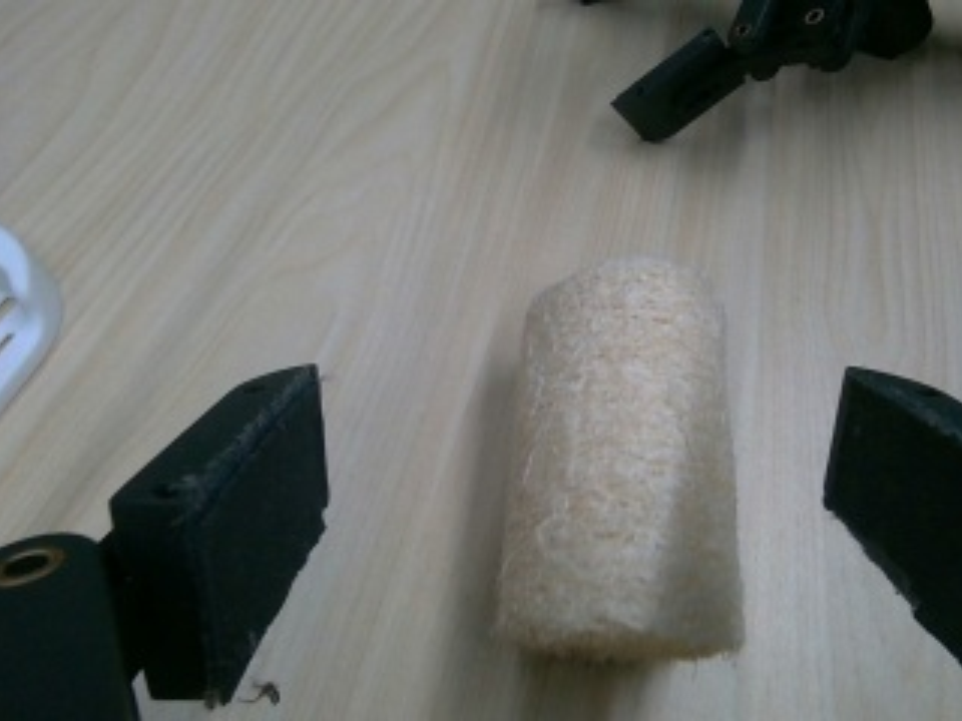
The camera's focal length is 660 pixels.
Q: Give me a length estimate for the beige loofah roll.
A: 3.1 inches
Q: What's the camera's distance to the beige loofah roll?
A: 4.3 inches
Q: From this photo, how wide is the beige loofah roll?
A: 1.8 inches
